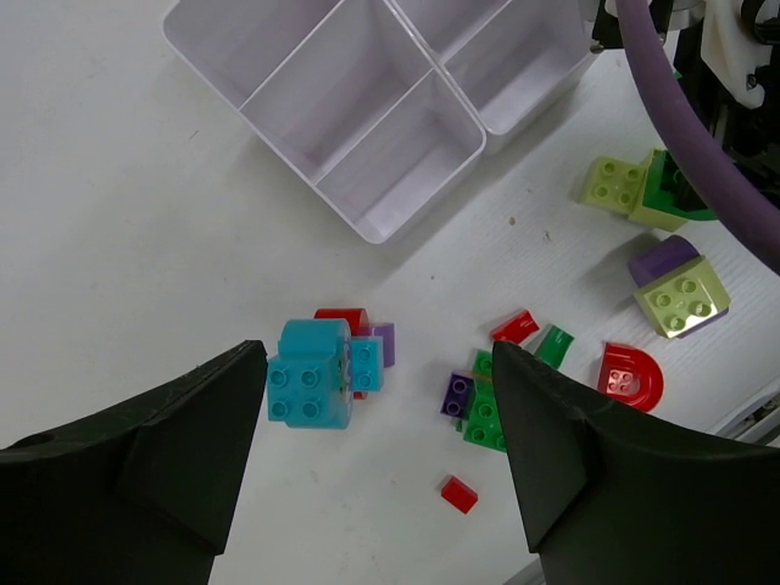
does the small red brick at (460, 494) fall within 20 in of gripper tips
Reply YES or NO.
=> YES
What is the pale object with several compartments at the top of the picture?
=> A divided plastic tray
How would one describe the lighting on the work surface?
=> Soft and somewhat dim
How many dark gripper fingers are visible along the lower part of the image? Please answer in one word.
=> Two
